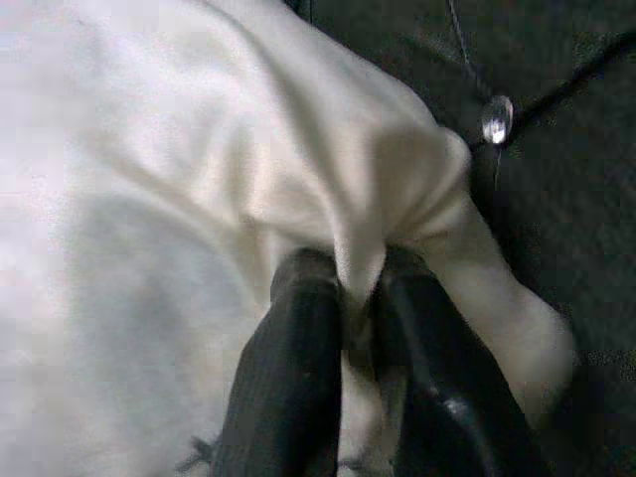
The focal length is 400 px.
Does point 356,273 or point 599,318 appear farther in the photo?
point 599,318

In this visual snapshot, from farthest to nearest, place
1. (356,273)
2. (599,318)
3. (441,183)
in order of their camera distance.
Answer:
(599,318), (441,183), (356,273)

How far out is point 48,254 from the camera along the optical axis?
0.088 metres

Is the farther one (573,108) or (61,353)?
(573,108)

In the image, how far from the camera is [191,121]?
0.319 feet

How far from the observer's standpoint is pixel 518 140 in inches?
5.89

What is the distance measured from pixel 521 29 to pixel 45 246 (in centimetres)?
15.8

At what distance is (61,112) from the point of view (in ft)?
0.359

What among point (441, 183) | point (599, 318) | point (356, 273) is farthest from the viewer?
point (599, 318)

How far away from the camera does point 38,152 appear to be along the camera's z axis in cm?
10.2

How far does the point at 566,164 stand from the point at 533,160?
0.013m

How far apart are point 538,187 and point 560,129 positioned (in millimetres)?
21

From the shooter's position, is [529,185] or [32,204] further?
[529,185]

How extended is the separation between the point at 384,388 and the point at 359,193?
0.037 meters

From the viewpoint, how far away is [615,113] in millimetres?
119

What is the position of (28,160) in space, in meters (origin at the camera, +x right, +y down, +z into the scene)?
(-0.072, -0.019, 0.101)

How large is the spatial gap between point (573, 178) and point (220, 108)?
0.114 metres

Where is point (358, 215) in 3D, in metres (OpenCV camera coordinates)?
(0.008, -0.004, 0.080)

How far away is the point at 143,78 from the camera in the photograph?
0.110 m

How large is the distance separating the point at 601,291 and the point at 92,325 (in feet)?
0.473

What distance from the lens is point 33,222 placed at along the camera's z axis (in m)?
0.092

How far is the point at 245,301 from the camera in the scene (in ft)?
0.306

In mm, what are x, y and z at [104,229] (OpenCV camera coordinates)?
(-47, -1, 90)
